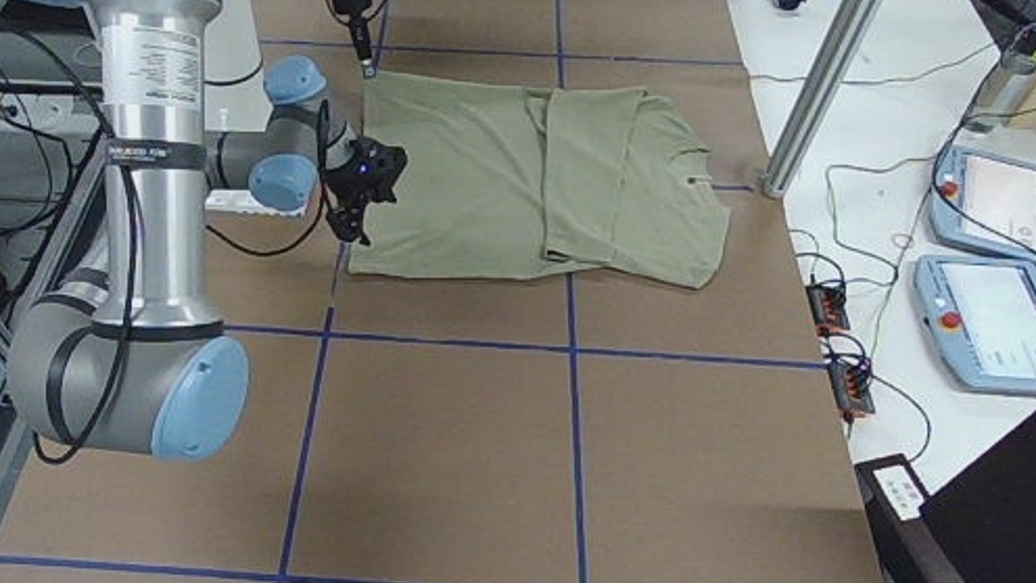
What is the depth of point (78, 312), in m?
0.76
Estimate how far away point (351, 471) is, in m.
1.11
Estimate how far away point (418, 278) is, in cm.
131.7
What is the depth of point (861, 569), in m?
1.03
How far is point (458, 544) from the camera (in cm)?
104.8
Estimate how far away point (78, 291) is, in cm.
79.0
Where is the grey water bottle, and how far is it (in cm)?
(1011, 74), 159.4 cm
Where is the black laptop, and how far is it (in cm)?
(1024, 517), 86.1 cm
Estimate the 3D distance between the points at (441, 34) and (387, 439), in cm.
104.8
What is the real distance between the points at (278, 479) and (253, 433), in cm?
8.6
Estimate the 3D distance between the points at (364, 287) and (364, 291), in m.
0.009
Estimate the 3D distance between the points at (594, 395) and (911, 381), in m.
0.59
